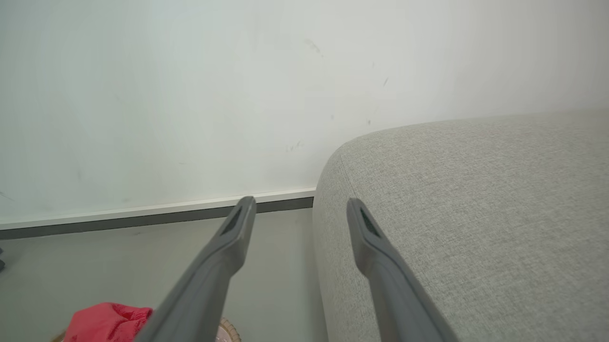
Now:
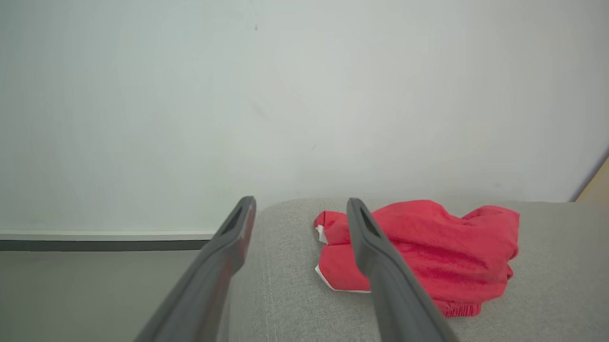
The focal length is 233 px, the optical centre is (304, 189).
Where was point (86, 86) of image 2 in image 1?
[137, 57]
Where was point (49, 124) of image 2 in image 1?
[114, 105]
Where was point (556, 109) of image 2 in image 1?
out of view
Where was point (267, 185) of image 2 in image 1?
[329, 135]
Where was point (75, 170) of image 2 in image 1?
[146, 147]
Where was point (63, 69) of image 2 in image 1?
[113, 43]
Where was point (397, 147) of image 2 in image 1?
[484, 59]
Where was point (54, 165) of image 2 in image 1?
[127, 146]
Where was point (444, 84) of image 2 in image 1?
out of view
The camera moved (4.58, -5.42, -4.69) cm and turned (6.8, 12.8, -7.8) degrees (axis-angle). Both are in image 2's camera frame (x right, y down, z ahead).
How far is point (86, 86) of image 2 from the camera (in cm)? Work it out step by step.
In image 1: (137, 57)
Lens distortion: too large to triangulate
Depth: about 44.2 cm
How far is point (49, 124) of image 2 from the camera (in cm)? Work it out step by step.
In image 1: (114, 105)
Lens distortion: too large to triangulate
Depth: about 46.1 cm
